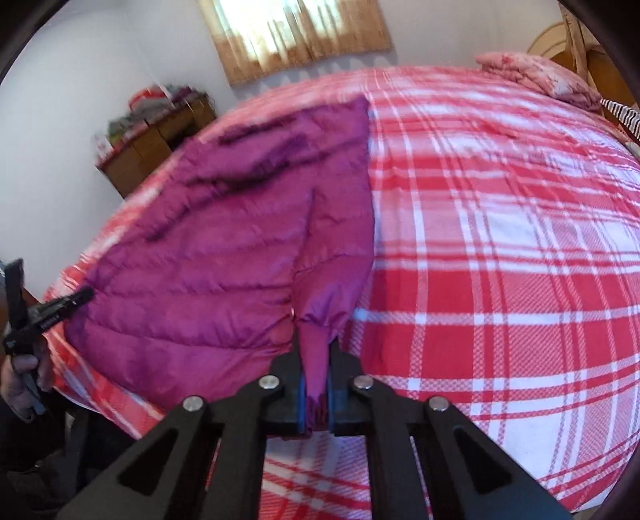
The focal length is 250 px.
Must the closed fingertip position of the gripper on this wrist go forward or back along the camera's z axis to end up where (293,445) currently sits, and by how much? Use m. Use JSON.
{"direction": "back", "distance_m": 0.025}

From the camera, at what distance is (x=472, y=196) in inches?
6.88

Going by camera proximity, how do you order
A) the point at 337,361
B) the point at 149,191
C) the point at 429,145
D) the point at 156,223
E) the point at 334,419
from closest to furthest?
the point at 334,419 → the point at 337,361 → the point at 429,145 → the point at 156,223 → the point at 149,191

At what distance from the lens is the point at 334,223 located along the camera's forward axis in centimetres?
17.7

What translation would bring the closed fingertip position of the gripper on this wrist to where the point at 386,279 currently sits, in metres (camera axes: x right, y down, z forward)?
(0.046, -0.032, 0.023)

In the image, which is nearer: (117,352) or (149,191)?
(117,352)

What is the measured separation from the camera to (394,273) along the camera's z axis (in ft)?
0.50

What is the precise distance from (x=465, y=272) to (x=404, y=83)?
0.72 m

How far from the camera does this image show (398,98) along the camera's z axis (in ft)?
1.37

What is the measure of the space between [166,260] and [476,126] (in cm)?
46.1

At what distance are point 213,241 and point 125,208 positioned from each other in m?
0.51

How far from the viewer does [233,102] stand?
1952mm

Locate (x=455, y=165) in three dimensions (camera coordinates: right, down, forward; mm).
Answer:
(151, -113, 209)

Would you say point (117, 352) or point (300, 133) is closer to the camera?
point (117, 352)

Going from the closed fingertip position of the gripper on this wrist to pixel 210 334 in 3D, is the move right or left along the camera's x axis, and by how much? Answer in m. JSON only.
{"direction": "left", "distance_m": 0.073}

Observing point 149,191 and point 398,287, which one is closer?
point 398,287

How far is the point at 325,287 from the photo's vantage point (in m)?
0.13

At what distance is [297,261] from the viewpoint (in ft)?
0.56

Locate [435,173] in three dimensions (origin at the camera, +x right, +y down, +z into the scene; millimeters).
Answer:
(123, -99, 208)

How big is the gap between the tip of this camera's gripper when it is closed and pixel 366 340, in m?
0.03

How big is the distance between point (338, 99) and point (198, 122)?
6.632ft

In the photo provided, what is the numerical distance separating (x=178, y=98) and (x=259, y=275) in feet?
8.24

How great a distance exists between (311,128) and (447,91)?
41.6 centimetres

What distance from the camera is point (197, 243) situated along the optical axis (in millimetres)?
233

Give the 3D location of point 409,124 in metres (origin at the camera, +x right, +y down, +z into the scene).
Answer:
(0.150, -0.228, 0.305)

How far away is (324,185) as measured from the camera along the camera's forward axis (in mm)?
225

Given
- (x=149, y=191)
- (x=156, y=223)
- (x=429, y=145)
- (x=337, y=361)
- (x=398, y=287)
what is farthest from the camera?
(x=149, y=191)
